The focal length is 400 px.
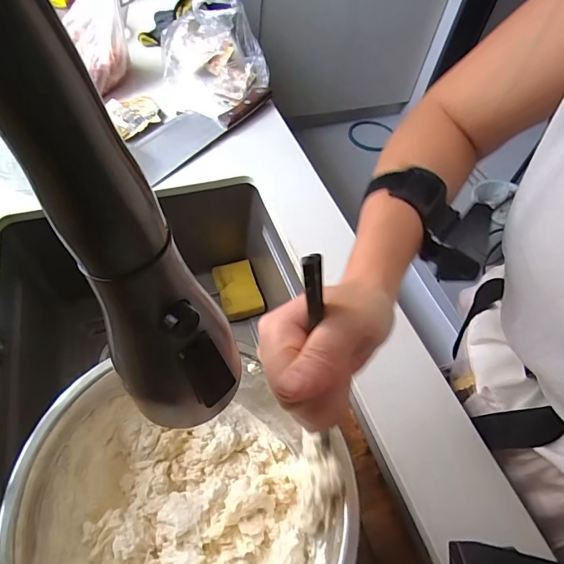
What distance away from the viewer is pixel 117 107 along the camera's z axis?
0.618 metres

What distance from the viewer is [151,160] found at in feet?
1.917

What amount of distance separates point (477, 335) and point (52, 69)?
437 mm

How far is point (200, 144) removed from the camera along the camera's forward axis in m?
0.609

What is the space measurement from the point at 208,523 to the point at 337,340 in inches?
9.15

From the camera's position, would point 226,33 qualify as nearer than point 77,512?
No

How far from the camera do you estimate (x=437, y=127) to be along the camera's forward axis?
1.050 feet

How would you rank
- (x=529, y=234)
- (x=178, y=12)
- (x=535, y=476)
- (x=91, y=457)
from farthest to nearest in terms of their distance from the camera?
(x=178, y=12)
(x=535, y=476)
(x=91, y=457)
(x=529, y=234)

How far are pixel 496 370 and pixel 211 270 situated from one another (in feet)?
1.532

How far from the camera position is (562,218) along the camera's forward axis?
236 mm

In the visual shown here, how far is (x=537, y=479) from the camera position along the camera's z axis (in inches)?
14.84

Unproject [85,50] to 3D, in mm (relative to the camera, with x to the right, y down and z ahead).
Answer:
(-323, -380, 635)

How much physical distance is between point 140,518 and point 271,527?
0.111 meters

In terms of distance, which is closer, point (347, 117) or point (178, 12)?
point (178, 12)

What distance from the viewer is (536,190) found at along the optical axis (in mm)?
266

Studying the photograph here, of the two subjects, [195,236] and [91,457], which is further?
[195,236]

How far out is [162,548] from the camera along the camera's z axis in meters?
0.325

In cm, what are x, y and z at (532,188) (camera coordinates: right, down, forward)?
(16.4, -6.2, 27.4)

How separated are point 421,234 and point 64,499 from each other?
34.2cm

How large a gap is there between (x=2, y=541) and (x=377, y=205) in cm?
34.8

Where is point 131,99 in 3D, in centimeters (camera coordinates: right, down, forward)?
(-25.7, -31.0, 66.5)

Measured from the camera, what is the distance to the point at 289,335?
212 millimetres

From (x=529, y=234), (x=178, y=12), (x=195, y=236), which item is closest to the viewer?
(x=529, y=234)
